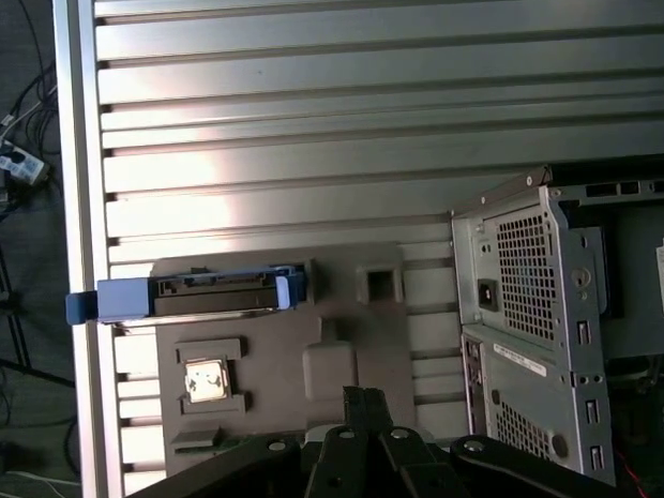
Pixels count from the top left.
[request] Report the depth difference of the power supply grille @ column 527, row 302 with respect to the disk @ column 210, row 293. Reply in plain English.
[reply] by 5 cm
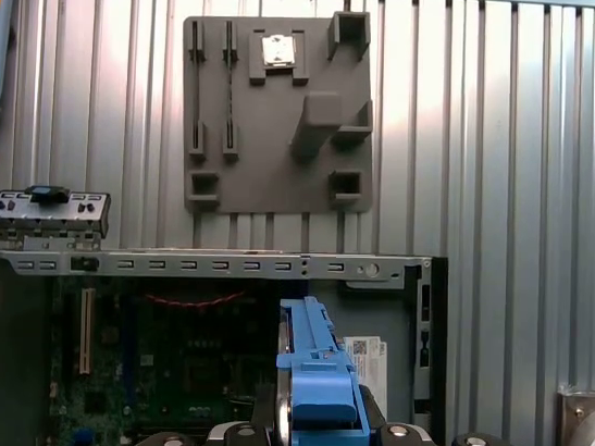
[request] Report the depth difference of the grey fixture plate @ column 279, row 114 with respect to the spot at column 342, row 420. Reply in plain English.
[reply] by 37 cm
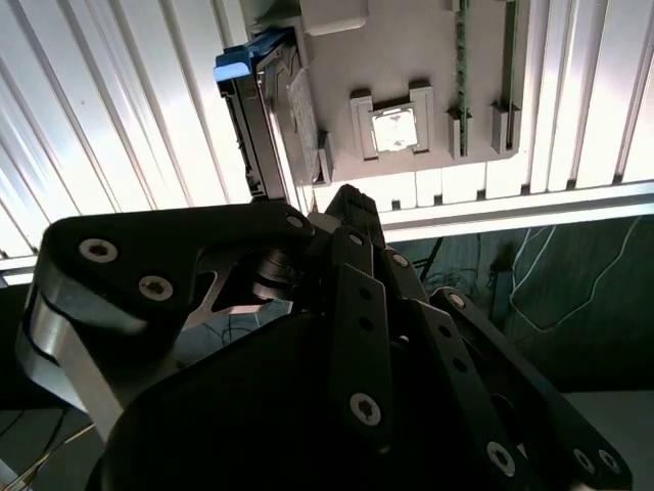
[request] Report the depth difference of the processor chip @ column 393, row 129 with respect to the disk @ column 253, row 123. Reply in plain English.
[reply] by 13 cm
